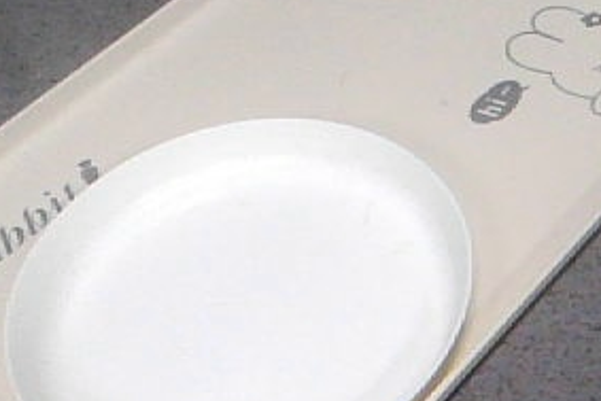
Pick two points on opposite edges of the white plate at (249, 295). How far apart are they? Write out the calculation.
Actual size ≈ 18.1 cm
Edges: (14, 381), (465, 230)
Size in pixels = √((465 − 14)² + (381 − 230)²) = 476 px
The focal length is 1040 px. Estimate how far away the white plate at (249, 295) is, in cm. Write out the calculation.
Depth = focal length × actual size ÷ size in pixels = 1040 × 18.1 ÷ 476 = 39.5 cm
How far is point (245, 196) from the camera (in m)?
0.453
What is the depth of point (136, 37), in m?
0.532
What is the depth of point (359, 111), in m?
0.486
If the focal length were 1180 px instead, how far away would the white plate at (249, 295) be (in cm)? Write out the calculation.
Depth = focal length × actual size ÷ size in pixels = 1180 × 18.1 ÷ 476 = 44.9 cm
